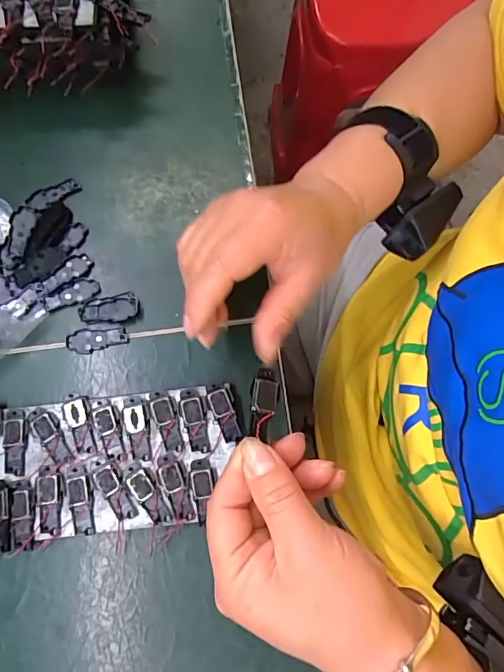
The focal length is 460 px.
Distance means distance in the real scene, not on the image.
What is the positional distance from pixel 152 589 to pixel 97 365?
14.0 centimetres

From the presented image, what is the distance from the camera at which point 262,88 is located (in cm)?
131.1

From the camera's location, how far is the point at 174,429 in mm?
282

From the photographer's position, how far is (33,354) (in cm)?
30.6

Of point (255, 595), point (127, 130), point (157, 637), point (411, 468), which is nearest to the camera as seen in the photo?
point (255, 595)

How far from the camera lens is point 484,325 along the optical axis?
246 mm

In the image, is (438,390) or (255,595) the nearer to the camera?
(255,595)

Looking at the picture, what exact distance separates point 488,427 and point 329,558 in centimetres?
10.5

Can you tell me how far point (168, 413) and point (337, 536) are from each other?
12.7 centimetres

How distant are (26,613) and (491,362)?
294 millimetres

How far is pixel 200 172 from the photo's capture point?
34.2 centimetres

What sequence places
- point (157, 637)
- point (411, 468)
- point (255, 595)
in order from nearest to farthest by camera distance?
point (255, 595)
point (157, 637)
point (411, 468)

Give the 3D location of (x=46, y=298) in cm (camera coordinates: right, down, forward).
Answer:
(-13.9, -2.6, 31.2)

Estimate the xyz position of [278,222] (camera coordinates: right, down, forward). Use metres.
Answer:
(0.013, -0.057, 0.233)

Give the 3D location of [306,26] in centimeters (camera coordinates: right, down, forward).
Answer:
(9.0, -50.8, 75.4)

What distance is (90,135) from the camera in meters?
0.350

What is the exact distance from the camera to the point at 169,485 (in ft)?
0.889

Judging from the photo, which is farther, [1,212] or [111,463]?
[1,212]

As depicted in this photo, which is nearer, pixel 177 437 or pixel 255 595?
pixel 255 595

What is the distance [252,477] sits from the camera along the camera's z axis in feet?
0.708

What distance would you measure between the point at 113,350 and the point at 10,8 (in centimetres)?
23.8

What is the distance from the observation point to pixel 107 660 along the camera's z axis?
0.835ft

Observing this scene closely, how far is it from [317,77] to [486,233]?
686mm
